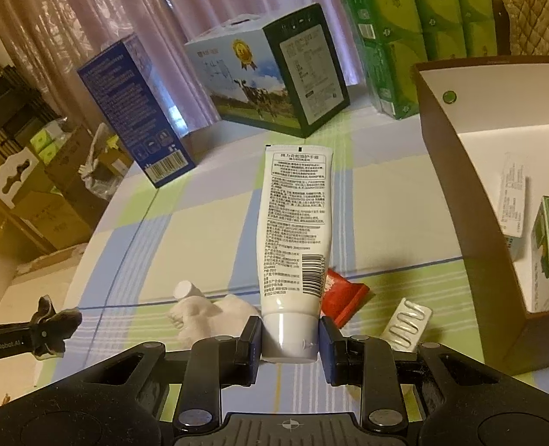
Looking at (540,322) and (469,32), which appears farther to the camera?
(469,32)

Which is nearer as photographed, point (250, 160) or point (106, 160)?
point (250, 160)

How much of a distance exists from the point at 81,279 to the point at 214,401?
56.1cm

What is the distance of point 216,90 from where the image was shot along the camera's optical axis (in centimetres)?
63.2

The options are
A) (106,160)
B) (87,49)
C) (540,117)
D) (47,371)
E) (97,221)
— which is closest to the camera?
(540,117)

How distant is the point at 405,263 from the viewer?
308 mm

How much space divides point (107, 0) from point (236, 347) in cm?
170.4

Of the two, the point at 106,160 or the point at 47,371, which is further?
the point at 106,160

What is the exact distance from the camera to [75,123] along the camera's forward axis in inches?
49.92

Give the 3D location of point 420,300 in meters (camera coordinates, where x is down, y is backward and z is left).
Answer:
(0.071, -0.275, -0.135)

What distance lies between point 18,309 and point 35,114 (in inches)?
45.85

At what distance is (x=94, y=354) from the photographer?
376 millimetres

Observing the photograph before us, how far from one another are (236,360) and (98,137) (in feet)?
4.30

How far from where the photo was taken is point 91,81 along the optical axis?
0.44m

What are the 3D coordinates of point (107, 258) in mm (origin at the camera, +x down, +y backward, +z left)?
(58, -515, 292)

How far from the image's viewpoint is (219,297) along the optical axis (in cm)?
36.8

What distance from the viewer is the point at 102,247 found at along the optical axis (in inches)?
21.58

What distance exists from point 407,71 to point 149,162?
46.7 centimetres

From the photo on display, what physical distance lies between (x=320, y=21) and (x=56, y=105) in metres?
1.83

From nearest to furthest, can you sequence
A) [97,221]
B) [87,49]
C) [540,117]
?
[540,117] < [97,221] < [87,49]

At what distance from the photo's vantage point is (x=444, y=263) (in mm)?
290

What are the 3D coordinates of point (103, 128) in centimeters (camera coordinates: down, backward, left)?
(-39.4, -116.8, 69.9)

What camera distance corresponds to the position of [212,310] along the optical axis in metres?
0.31
